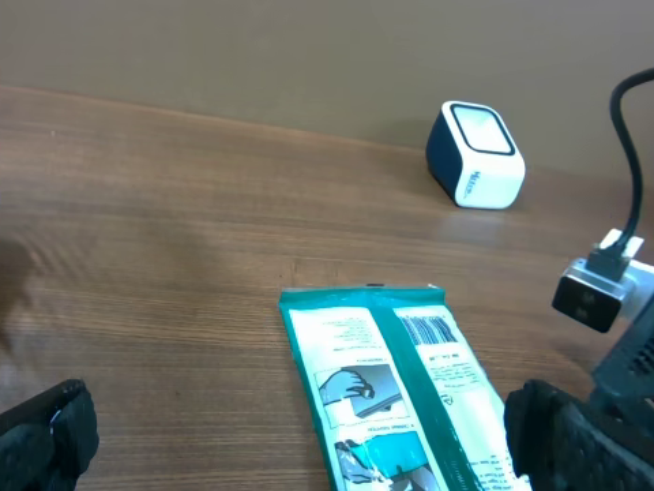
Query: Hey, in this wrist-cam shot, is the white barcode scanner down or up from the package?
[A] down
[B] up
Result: B
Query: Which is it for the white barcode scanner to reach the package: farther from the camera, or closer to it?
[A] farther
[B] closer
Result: B
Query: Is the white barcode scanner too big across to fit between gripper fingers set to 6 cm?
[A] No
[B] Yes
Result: B
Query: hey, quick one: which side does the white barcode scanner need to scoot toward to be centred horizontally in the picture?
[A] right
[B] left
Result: B
